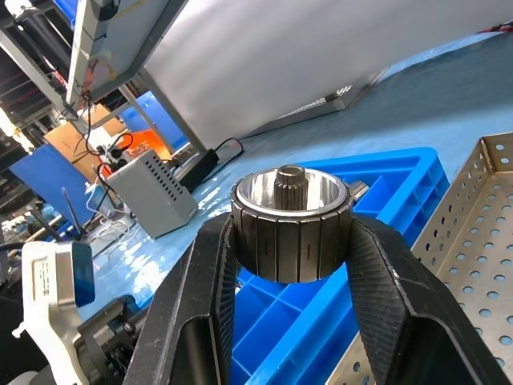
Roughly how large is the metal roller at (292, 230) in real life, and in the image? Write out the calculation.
True size ≈ 3.2 cm
Edge pixels: (292, 165), (292, 283)
Apparent size = 283 - 165 = 118 px
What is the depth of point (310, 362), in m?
0.187
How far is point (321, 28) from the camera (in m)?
0.712
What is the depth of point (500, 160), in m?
0.286
